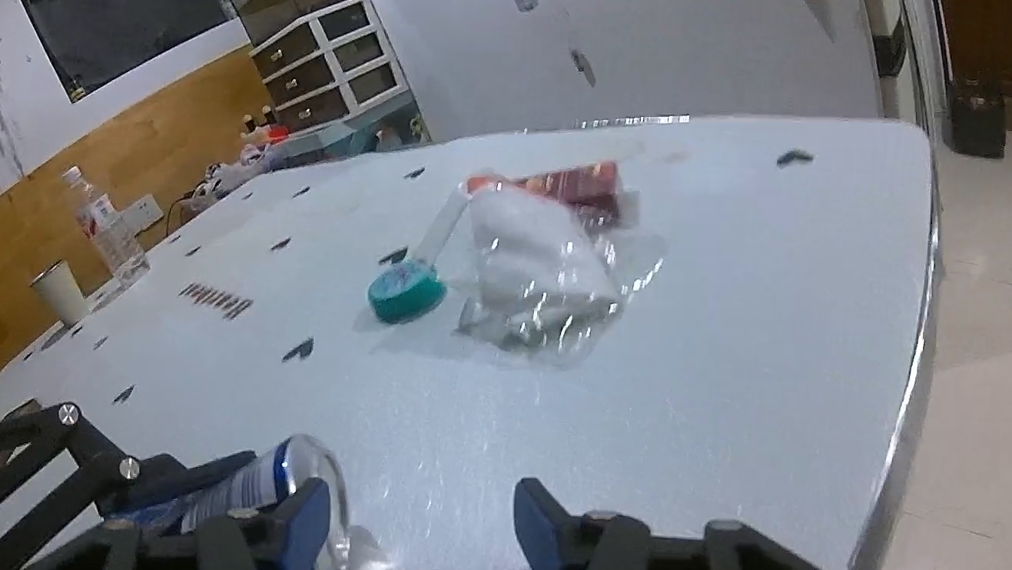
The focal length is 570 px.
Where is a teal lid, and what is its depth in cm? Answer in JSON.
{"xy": [406, 291], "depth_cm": 34.9}
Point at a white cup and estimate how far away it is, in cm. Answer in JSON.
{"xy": [56, 285], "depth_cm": 81.8}
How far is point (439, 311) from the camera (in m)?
0.34
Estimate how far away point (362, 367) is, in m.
0.33
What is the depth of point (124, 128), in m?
1.45
